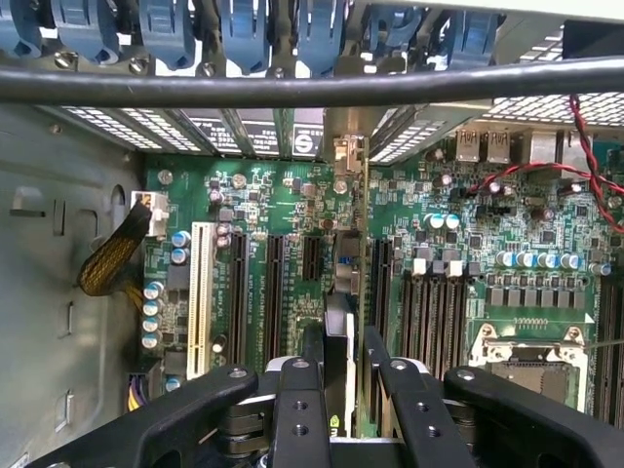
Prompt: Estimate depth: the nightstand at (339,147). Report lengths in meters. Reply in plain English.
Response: I don't see a nightstand.

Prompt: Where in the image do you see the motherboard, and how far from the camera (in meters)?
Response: (467,224), 0.228 m

